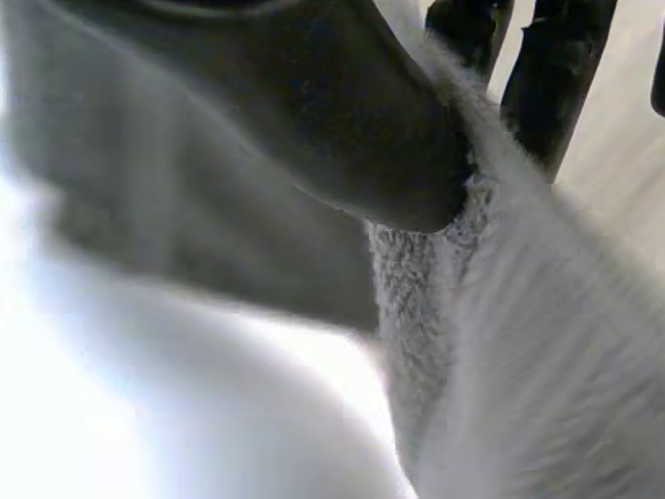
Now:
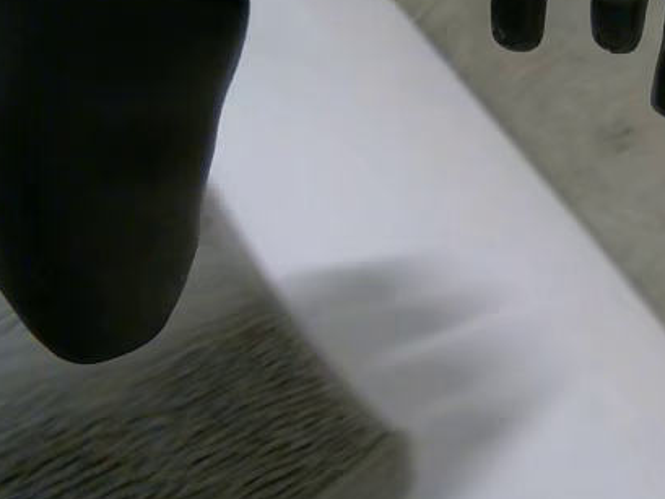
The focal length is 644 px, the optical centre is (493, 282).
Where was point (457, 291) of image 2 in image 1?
out of view
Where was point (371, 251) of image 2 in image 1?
out of view
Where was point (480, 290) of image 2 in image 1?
out of view
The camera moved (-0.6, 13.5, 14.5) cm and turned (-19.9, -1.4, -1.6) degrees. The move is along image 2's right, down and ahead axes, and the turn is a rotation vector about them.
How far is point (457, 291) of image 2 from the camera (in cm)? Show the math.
Match in image 1: out of view, so can't triangulate
Depth ≈ 36.4 cm
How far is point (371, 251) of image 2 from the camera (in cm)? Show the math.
Match in image 1: out of view, so can't triangulate
Depth ≈ 33.6 cm
